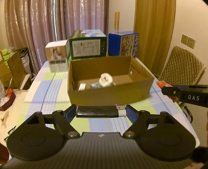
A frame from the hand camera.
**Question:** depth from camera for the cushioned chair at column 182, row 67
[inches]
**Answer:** 26.2 inches

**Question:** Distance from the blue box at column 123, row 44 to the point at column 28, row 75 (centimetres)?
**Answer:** 136.6 centimetres

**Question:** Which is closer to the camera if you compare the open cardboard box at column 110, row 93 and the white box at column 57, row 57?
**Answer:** The open cardboard box

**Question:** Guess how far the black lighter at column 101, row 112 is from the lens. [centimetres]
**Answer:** 13.6 centimetres

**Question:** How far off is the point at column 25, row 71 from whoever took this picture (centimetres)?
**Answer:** 119.9 centimetres

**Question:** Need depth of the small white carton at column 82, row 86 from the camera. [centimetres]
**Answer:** 43.9 centimetres

